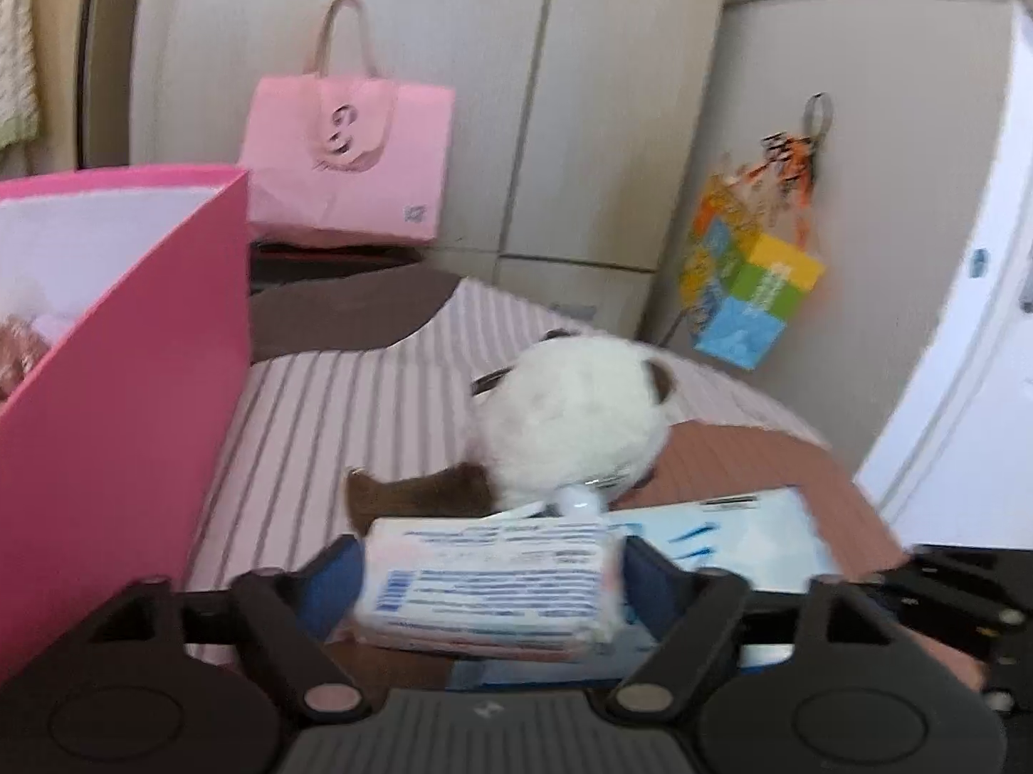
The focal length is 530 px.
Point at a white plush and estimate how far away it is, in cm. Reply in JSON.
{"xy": [576, 413], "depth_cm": 18.7}
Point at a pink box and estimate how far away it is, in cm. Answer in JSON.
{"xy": [81, 490], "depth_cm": 9.0}
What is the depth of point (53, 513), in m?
0.08
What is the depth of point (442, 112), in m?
0.70
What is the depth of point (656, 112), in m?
0.84
